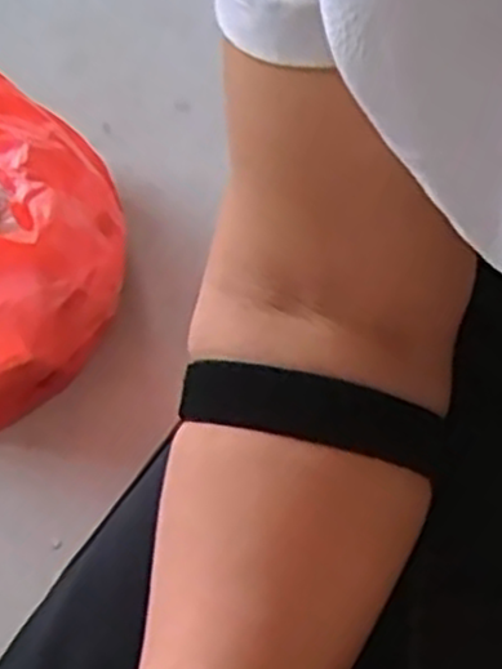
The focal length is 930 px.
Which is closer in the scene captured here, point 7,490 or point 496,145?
point 496,145

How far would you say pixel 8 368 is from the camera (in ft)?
2.955

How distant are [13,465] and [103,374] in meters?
0.134

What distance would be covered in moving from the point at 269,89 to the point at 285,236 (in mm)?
43

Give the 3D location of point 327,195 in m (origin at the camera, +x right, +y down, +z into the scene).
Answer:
(0.022, -0.041, 0.283)

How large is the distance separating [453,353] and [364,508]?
0.065 m

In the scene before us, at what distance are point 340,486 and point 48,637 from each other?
125mm

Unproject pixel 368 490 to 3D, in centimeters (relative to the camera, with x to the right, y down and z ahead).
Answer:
(3.7, 4.9, 29.2)

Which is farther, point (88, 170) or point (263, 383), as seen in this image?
point (88, 170)

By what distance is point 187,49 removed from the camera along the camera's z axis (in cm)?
127.7

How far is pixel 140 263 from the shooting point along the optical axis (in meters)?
1.058

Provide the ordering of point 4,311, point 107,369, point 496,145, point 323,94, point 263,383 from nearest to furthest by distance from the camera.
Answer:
point 496,145 < point 323,94 < point 263,383 < point 4,311 < point 107,369

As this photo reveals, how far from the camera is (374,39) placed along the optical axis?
20.9 cm

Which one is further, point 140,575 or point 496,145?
point 140,575

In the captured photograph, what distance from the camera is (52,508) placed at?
0.871m

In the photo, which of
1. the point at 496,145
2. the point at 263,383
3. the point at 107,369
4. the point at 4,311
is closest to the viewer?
the point at 496,145

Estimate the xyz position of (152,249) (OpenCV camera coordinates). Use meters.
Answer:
(-0.114, -0.098, 1.085)

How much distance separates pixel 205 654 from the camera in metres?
0.266

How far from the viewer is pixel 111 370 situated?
96.1cm

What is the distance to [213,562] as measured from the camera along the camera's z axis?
0.896 ft

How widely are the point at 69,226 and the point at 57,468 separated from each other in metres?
0.236

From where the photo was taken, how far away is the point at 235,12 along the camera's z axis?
0.831 ft
